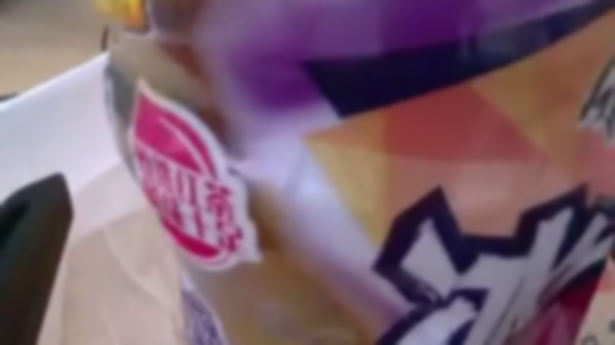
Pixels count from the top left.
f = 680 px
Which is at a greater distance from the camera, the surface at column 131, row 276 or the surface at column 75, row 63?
the surface at column 75, row 63

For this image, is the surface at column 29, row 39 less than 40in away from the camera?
yes

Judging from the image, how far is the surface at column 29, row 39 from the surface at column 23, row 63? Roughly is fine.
2in

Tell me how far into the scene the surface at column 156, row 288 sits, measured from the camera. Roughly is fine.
9in

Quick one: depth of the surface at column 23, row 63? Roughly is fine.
18in

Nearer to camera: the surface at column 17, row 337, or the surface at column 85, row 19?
the surface at column 17, row 337

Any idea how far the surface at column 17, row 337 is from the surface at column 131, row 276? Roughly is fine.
6in

